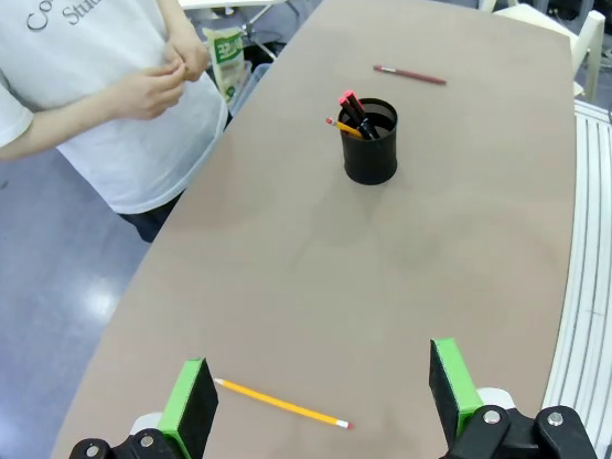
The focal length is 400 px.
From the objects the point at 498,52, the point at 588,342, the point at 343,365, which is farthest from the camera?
the point at 498,52

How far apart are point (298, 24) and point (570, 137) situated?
2.338 metres

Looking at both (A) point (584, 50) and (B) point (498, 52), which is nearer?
(B) point (498, 52)

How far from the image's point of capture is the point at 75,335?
1.633 metres

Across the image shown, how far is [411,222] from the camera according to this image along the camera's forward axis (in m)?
0.551

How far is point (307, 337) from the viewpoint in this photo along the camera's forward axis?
49.6cm

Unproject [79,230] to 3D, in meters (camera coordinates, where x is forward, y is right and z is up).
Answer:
(1.942, -1.229, 0.007)

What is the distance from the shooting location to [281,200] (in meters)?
0.609

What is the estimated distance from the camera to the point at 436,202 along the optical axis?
1.834 feet

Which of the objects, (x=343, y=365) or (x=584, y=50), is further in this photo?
(x=584, y=50)

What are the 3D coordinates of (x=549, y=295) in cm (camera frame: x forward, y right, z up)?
(46.0, 32.4, -8.5)

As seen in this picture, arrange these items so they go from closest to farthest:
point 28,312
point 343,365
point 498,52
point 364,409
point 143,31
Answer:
point 364,409 < point 343,365 < point 143,31 < point 498,52 < point 28,312

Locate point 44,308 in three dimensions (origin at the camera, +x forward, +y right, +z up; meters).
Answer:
(1.747, -1.364, -0.394)

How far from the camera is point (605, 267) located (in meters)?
0.582

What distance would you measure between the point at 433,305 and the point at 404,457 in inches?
7.65

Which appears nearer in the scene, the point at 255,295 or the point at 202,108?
the point at 255,295

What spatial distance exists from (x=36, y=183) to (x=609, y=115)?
2928 millimetres

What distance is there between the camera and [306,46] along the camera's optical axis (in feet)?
2.613

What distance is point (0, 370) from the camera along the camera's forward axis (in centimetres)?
161.7

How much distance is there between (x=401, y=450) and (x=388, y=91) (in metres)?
0.583

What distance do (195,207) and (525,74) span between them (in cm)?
66.4

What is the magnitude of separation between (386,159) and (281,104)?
0.265 meters

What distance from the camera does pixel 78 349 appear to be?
159.8 centimetres
